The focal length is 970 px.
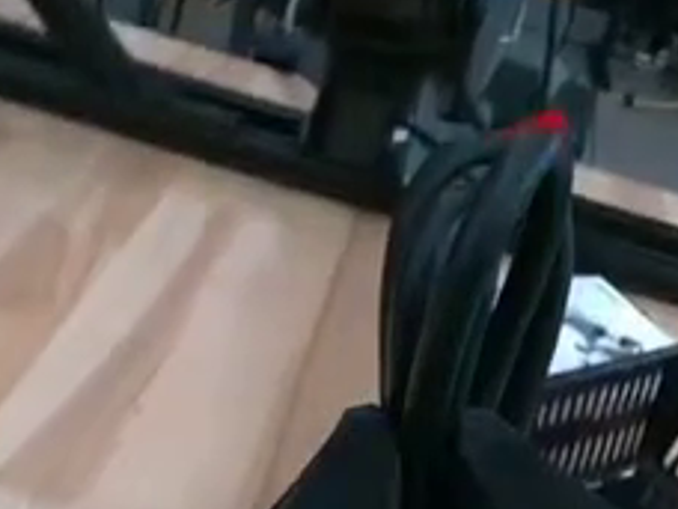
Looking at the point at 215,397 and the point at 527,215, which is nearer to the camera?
the point at 527,215

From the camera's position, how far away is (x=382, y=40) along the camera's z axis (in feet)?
1.676

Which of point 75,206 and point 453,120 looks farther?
point 453,120

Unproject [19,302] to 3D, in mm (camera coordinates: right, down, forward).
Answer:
(-131, 20, 396)

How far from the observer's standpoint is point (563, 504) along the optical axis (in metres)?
0.080

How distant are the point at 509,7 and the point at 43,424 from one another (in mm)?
1382

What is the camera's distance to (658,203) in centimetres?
67.8

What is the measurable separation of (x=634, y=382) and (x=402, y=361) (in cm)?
29.6

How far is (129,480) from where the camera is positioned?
12.83 inches

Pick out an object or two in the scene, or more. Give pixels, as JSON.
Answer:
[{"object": "cable", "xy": [474, 317]}]

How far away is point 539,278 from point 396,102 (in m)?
0.435

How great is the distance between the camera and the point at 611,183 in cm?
69.1

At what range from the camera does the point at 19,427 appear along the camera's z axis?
0.334 m

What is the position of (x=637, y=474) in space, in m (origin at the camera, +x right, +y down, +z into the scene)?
(0.123, 0.090, 0.392)

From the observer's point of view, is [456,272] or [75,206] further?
[75,206]

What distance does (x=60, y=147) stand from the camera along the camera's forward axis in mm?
520

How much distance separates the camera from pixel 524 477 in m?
0.086
